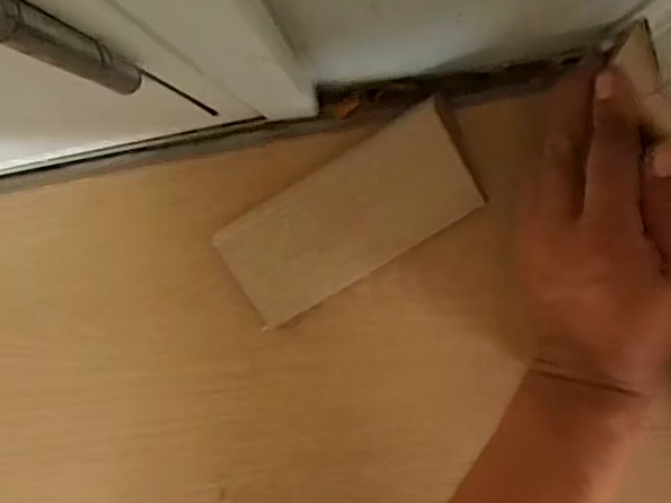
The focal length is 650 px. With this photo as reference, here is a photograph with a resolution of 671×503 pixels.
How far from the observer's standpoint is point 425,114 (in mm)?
374

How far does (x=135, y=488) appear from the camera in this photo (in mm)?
431

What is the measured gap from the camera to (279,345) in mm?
407

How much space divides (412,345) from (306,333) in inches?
2.63

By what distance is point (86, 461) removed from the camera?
43.5cm

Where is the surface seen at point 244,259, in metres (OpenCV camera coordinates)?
(-0.055, 0.005, 0.388)

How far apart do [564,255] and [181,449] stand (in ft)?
0.873

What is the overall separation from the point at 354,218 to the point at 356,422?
13.1cm

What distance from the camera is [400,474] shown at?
416 mm

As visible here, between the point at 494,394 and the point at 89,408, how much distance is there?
0.866ft

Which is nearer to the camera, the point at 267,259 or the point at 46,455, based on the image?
the point at 267,259

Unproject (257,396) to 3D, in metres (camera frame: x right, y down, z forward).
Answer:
(-0.050, 0.092, 0.411)

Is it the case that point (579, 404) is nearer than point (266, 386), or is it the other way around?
point (579, 404)

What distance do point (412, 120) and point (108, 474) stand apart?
0.307 metres

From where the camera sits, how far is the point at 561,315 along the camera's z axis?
338 mm

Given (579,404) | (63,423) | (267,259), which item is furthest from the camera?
(63,423)

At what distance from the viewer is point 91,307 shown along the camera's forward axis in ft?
1.350

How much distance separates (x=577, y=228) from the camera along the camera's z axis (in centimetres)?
31.8

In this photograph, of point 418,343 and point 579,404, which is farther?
point 418,343

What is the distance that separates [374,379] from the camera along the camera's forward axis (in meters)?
0.413

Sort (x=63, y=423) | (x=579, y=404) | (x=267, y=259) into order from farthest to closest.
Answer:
1. (x=63, y=423)
2. (x=267, y=259)
3. (x=579, y=404)

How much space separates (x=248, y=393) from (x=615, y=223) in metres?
0.235

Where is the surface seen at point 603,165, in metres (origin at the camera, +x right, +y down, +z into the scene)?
(0.124, -0.040, 0.310)
